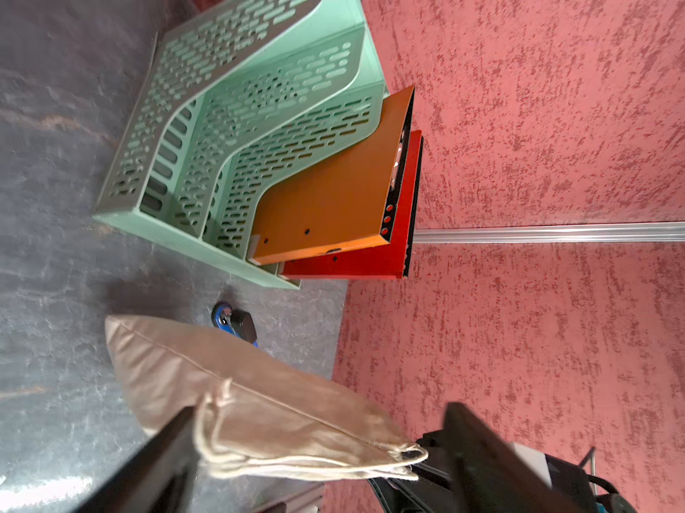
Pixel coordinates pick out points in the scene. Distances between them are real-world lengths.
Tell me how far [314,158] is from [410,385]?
69.8cm

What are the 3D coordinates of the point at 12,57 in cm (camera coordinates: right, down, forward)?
(-31.4, -17.8, 25.1)

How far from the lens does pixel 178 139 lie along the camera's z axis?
1.334ft

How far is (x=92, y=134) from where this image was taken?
31.1cm

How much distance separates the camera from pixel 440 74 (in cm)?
49.7

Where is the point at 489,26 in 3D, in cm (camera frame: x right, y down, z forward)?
(20.6, -30.5, 42.2)

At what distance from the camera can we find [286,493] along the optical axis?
67.9 cm

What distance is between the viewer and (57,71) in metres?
0.281

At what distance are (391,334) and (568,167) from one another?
23.45 inches

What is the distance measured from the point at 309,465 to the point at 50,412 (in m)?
0.290

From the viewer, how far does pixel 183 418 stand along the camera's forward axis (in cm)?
8.4

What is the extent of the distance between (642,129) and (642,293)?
415mm

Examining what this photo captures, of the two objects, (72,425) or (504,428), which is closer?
(72,425)

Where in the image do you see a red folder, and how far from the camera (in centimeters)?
(359, 262), 41.8 centimeters

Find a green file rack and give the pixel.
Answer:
(227, 111)

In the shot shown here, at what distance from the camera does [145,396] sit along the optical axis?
10.60 inches

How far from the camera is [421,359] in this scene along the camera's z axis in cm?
87.1

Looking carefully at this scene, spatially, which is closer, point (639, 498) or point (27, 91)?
point (27, 91)

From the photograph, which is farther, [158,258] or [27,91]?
[158,258]
